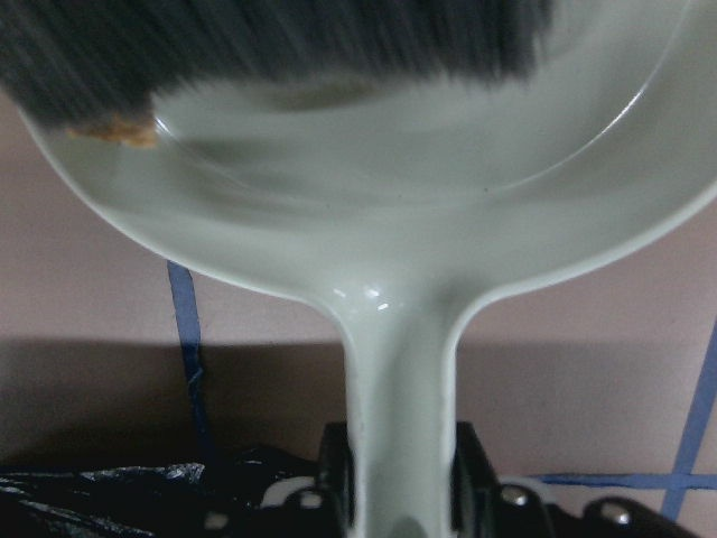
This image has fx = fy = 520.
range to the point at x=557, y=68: 187 mm
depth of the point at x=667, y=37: 174 mm
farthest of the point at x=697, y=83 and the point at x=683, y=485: the point at x=683, y=485
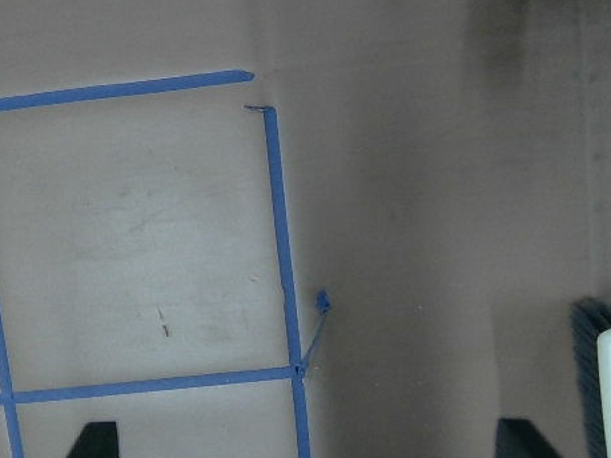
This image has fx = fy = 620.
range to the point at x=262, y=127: 478 mm
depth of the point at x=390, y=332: 502 mm
